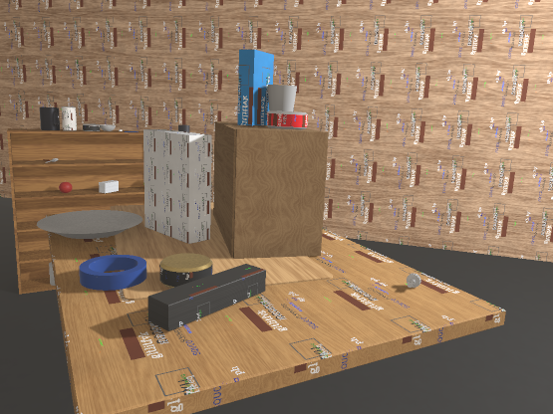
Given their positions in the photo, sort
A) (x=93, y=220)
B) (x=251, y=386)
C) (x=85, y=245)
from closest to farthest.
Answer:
(x=251, y=386)
(x=85, y=245)
(x=93, y=220)

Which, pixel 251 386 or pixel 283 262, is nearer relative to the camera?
pixel 251 386

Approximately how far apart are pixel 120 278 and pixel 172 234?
292 millimetres

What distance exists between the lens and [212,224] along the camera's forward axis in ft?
3.74

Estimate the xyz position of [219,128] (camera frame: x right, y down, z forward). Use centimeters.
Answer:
(-13.2, -18.2, 107.7)

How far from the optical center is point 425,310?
0.70 metres

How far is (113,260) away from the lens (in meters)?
0.80

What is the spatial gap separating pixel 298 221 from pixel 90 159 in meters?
1.99

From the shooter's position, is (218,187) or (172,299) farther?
(218,187)

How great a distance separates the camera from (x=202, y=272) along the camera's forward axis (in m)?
0.74

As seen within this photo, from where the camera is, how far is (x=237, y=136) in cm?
84.2

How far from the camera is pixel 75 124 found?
239.2 cm

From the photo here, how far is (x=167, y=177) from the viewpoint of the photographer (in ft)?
3.27

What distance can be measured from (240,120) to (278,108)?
88 mm

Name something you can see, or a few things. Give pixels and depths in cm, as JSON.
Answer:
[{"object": "can", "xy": [287, 119], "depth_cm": 92.9}, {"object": "cup", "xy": [281, 98], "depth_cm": 100.6}, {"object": "box", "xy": [177, 183], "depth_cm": 97.4}]

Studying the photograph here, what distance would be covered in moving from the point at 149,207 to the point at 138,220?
1.55 inches

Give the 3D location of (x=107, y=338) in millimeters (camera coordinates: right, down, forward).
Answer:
(-210, 164, 582)

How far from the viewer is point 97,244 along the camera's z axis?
0.96 meters
